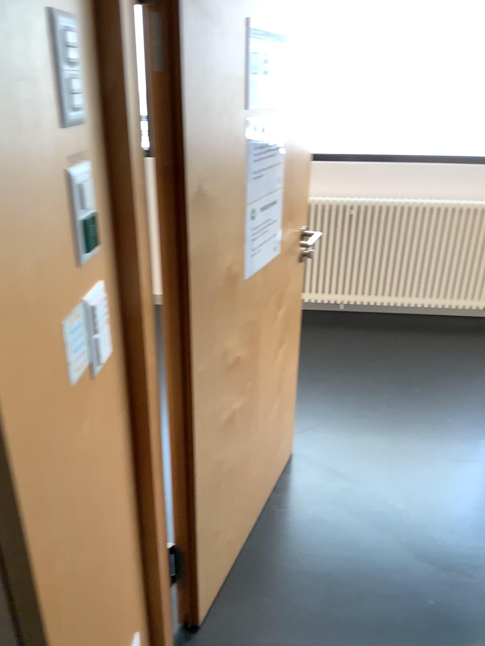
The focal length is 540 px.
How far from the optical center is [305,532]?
6.63ft

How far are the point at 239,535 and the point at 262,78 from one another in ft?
4.95

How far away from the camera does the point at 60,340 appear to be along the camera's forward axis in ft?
2.58

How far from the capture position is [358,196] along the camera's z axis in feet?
11.6

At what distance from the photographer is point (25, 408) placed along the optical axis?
2.23 ft

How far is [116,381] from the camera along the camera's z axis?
1.06m

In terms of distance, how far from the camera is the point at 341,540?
78.3 inches

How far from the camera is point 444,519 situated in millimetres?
2086

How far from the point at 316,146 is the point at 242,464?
3.78 feet

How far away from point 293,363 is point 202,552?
833mm

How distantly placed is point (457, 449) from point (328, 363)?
36.7 inches

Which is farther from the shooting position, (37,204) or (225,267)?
(225,267)

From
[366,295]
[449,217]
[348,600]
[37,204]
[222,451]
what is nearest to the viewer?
[37,204]

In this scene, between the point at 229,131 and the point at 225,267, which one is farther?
the point at 225,267

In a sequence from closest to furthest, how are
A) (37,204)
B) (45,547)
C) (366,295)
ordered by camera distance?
(37,204), (45,547), (366,295)

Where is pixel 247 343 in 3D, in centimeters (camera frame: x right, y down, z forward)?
(2, 8, 166)

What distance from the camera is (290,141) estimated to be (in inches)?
66.2

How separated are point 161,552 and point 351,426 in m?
1.46

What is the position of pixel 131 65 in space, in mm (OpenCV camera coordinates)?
(-193, -438, 939)

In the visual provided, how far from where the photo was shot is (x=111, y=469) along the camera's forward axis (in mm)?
1043

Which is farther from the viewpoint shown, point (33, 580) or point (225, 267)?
point (225, 267)

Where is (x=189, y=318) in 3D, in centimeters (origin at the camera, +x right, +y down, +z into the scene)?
(-12, 0, 127)

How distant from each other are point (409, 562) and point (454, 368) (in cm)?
156
